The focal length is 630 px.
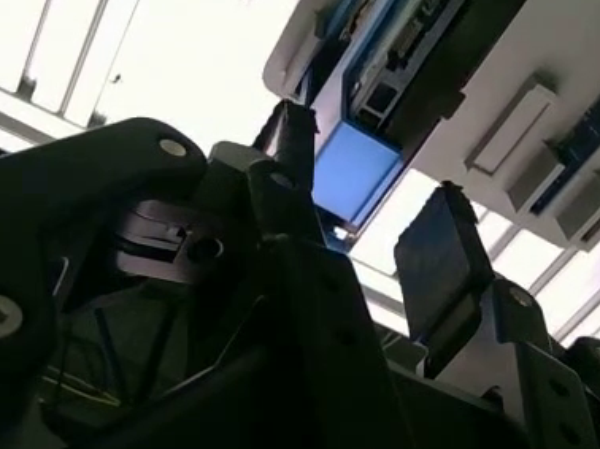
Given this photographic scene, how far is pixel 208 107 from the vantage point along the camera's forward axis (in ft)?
1.12

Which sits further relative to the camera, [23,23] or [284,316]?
[23,23]

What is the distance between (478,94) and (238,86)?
0.408ft

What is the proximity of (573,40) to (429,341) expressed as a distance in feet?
0.77

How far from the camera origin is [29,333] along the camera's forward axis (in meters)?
0.07

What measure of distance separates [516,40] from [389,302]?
17.9 centimetres

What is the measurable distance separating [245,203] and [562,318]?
0.35m

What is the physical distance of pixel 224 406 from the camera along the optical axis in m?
0.07

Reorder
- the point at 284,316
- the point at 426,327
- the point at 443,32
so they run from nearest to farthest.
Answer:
the point at 284,316 → the point at 426,327 → the point at 443,32

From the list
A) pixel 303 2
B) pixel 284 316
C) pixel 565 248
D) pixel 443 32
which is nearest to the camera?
pixel 284 316

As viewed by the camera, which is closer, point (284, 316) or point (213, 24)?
point (284, 316)

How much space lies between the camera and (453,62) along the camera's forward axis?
16.2 centimetres

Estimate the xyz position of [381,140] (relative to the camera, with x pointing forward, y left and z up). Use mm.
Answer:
(172, -23, 23)

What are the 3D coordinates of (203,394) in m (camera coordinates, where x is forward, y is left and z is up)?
(0.074, 0.011, -0.020)

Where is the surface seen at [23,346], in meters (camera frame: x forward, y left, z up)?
(0.064, 0.028, -0.012)

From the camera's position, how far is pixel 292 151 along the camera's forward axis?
0.13 m

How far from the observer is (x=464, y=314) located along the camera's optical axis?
4.77 inches

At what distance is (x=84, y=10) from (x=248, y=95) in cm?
9.1

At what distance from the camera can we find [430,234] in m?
0.15

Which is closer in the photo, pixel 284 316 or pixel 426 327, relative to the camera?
pixel 284 316

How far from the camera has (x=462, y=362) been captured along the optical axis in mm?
113

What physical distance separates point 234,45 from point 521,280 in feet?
0.73

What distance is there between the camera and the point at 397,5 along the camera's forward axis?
18.0cm
